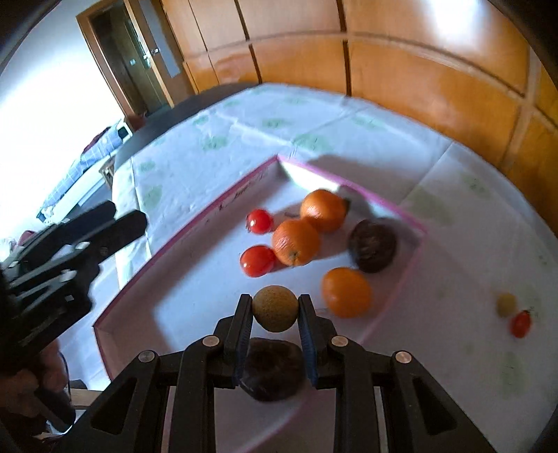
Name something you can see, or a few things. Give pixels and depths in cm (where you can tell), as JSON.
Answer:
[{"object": "small yellowish fruit", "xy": [506, 304]}, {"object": "pink-rimmed tray", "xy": [174, 240], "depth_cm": 20.2}, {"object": "red tomato", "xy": [520, 323]}, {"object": "small tan round fruit", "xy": [276, 313], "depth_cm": 10.2}]

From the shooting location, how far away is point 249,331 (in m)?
0.101

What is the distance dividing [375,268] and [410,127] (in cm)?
30.1

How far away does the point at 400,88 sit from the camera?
281 mm

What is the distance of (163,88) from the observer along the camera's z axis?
1320mm

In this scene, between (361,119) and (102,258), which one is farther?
(361,119)

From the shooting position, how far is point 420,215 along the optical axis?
19.0 cm

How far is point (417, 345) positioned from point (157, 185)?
0.418 metres

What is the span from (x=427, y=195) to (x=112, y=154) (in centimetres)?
218.4

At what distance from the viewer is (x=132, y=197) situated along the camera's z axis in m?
0.328

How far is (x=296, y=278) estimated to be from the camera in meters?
0.181

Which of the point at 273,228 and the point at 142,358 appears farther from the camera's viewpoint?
the point at 273,228

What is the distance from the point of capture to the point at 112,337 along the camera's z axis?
0.178 m

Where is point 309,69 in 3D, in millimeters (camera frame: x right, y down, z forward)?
(92, -454, 416)

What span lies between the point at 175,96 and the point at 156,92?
1900 mm

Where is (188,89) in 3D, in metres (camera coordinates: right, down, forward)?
(-0.902, -1.612, 1.681)

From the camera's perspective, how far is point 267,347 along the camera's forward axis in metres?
0.132

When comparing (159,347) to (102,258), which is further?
(159,347)
